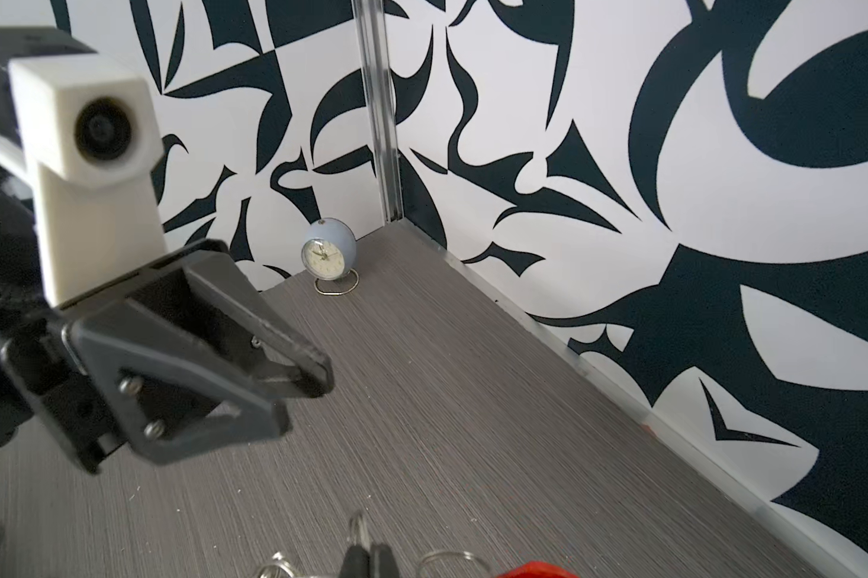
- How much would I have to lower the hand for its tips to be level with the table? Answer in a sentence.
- The drop is 33.3 cm.
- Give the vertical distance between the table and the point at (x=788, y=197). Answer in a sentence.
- Its height is 23.8 cm.
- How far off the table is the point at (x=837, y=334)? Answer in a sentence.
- Its height is 16.4 cm.
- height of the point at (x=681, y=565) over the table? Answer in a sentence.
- Its height is 0.0 cm.
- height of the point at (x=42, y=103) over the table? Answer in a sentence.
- Its height is 40.6 cm.
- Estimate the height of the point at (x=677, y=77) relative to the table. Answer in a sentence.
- It's 29.1 cm up.
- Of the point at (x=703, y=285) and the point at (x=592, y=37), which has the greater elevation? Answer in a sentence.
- It's the point at (x=592, y=37).
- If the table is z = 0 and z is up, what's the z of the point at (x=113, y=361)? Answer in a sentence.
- It's 33.9 cm up.
